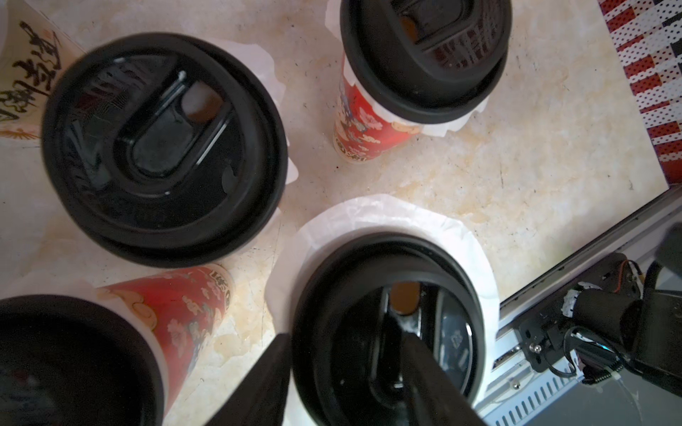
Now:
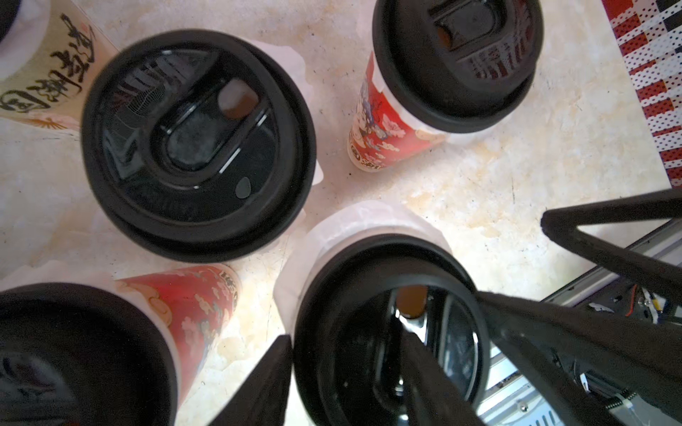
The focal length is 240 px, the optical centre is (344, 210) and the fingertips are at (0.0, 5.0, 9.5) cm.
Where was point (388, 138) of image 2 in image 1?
[367, 131]
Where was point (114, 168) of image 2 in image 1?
[83, 178]
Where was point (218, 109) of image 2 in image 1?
[183, 113]
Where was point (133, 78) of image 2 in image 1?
[92, 88]
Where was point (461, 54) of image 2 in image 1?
[427, 44]
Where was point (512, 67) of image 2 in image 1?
[481, 54]
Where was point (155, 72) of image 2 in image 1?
[113, 80]
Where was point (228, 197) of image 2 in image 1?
[199, 201]
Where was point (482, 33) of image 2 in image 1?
[450, 21]
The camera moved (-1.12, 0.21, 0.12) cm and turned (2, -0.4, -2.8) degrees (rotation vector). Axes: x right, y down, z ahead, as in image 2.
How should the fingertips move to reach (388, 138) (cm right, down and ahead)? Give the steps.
In image 1: (367, 131)
Lens distortion: small
Corrected for the turn = (367, 131) rotated by (-2, 0.4, 2.8) degrees = (372, 141)
Parallax in x = 372 - 388 = -16 px
Pixels from centre = 372 - 344 = 28 px
Depth = (focal length · move right - pixels from centre · move ahead) / parallax = (240 · (-1.12) - 28 · 0.12) / (-16) = (-268.8 - 3.36) / (-16) = -272.16 / (-16) = 17.0 cm
Right of the camera ≈ 3.1 cm
Down from the camera ≈ -4.8 cm
From the fingertips = (right, down, depth) - fingertips = (3.1, -4.8, 17.0) - (0.0, 5.0, 9.5) = (3.1, -9.8, 7.5) cm
Between the fingers? no
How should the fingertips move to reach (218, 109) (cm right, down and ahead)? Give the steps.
In image 1: (183, 113)
Lens distortion: small
Corrected for the turn = (183, 113) rotated by (-2, 0.4, 2.8) degrees = (192, 116)
Parallax in x = 192 - 218 = -26 px
Pixels from centre = 192 - 344 = -152 px
Depth = (focal length · move right - pixels from centre · move ahead) / parallax = (240 · (-1.12) - (-152) · 0.12) / (-26) = (-268.8 - (-18.24)) / (-26) = -250.56 / (-26) = 9.6 cm
Right of the camera ≈ -5.1 cm
Down from the camera ≈ -3.8 cm
From the fingertips = (right, down, depth) - fingertips = (-5.1, -3.8, 9.6) - (0.0, 5.0, 9.5) = (-5.1, -8.8, 0.1) cm
Between the fingers? no
